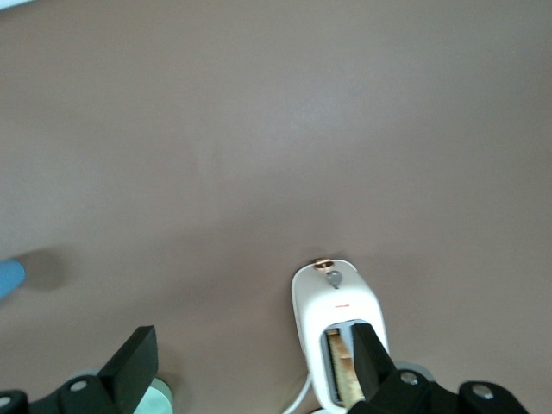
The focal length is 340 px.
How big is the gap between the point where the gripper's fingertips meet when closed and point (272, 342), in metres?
0.58

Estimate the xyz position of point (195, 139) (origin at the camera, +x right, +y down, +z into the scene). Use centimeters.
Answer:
(-15.7, -13.1, 63.0)

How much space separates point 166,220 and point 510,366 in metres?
0.80

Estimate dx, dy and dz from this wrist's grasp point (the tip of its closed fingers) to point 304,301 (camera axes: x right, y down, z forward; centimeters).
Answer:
(5.4, 9.6, 39.5)

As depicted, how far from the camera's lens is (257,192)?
64.8 cm

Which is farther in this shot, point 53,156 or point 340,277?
point 53,156

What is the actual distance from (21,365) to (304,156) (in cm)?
72.5

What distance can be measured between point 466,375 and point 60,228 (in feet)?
2.96

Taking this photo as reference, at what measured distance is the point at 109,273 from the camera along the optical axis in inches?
26.17

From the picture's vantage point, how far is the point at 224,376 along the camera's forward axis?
708 mm

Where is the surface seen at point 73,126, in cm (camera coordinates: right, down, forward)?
(-38.3, -15.4, 61.9)

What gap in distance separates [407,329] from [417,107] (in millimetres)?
453

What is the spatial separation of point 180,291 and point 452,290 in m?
0.56

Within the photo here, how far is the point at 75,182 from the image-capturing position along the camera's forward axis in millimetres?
635

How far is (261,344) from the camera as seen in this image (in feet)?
2.29

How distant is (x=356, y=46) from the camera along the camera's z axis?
61.3 centimetres

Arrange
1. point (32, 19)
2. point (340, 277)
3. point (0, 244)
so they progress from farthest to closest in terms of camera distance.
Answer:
point (0, 244)
point (32, 19)
point (340, 277)

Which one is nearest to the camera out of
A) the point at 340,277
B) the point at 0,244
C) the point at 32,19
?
the point at 340,277

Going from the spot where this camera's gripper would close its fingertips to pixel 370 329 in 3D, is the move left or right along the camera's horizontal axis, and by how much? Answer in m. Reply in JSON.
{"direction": "right", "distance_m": 0.050}

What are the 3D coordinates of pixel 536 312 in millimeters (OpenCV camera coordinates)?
(550, 222, 703)

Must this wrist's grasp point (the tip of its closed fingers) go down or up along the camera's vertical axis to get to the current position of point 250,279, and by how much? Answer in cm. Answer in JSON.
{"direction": "down", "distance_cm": 8.5}

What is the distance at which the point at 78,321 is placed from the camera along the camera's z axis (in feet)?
2.23

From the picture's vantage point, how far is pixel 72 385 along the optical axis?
0.10 m

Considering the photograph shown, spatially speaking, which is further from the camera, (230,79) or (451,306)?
(451,306)

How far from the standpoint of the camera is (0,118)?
2.012ft

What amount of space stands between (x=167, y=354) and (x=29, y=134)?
50.7 cm
